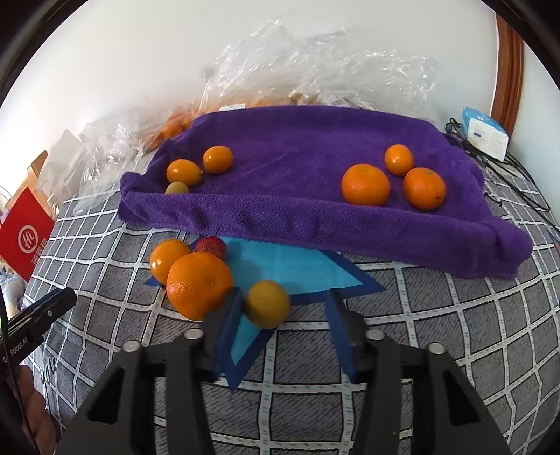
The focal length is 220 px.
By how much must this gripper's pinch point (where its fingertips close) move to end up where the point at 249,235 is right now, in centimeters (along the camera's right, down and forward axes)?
(-2.7, -3.9, 2.9)

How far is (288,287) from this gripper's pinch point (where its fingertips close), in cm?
0.9

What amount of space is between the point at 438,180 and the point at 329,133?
16.2 centimetres

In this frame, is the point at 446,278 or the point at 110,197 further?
the point at 110,197

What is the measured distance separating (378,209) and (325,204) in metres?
0.03

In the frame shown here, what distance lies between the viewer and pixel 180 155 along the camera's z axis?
0.733 feet

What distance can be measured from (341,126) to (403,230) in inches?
7.83

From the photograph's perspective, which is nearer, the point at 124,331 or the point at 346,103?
the point at 124,331

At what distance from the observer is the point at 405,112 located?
28.8 centimetres

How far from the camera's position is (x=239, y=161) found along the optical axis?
0.762 ft

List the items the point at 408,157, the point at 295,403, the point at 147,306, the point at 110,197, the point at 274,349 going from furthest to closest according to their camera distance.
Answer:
the point at 110,197 → the point at 408,157 → the point at 147,306 → the point at 274,349 → the point at 295,403

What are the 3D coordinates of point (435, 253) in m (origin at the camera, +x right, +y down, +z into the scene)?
(0.104, 0.010, 0.121)

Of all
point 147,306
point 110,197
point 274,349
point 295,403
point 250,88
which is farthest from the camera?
point 250,88

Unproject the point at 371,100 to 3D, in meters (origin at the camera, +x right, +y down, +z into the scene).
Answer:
(0.137, -0.215, 0.266)

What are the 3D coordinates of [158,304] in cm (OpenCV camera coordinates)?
(-9.1, 4.8, 13.2)

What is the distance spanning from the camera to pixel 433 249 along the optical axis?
120mm

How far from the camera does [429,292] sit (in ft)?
0.39

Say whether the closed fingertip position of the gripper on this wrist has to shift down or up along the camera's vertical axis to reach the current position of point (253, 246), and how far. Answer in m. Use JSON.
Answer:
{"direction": "up", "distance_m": 0.030}

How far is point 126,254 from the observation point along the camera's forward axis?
16.8 cm

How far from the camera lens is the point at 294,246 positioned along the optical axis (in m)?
0.16

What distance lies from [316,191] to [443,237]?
112 millimetres

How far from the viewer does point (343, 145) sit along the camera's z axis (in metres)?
0.24

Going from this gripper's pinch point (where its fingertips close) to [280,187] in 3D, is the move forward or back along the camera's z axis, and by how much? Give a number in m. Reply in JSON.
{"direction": "forward", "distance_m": 0.065}

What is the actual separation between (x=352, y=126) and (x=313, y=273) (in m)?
0.22

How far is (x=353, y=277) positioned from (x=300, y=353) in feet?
0.20

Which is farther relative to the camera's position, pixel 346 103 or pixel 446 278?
pixel 346 103

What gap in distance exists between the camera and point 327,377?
98 millimetres
